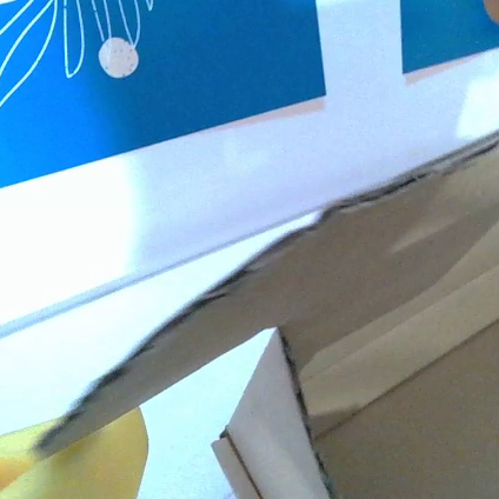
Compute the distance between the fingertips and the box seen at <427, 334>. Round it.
About 0.23 meters
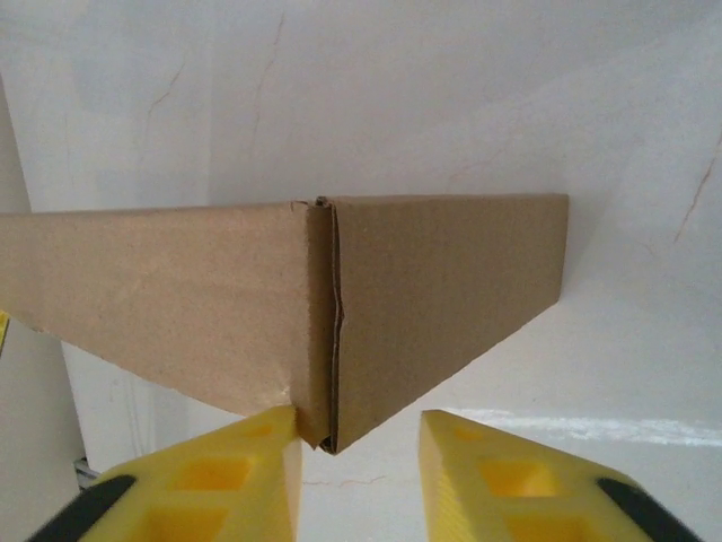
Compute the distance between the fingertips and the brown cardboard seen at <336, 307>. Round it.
About 0.03 meters
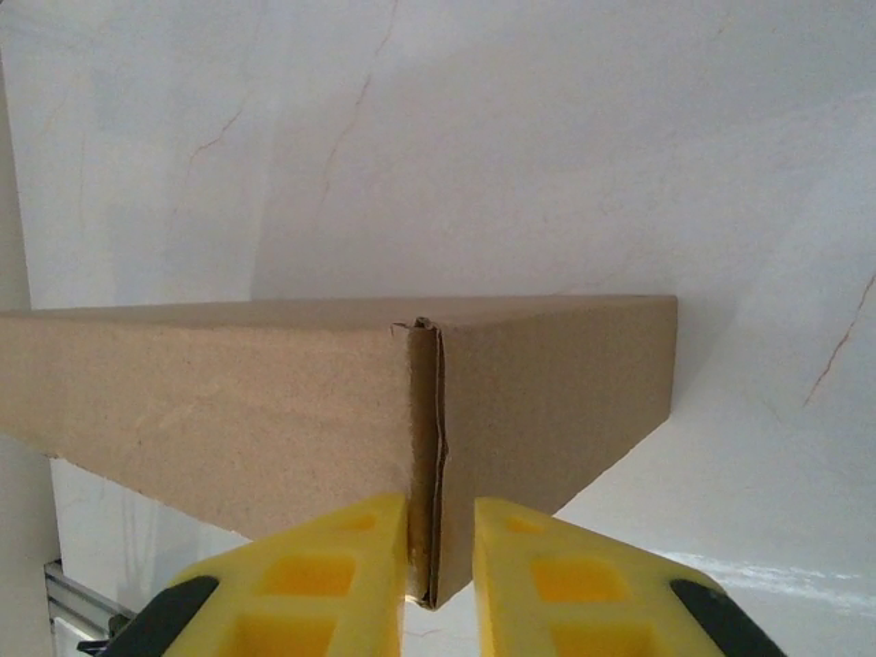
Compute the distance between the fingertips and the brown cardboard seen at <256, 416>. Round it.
About 0.05 meters
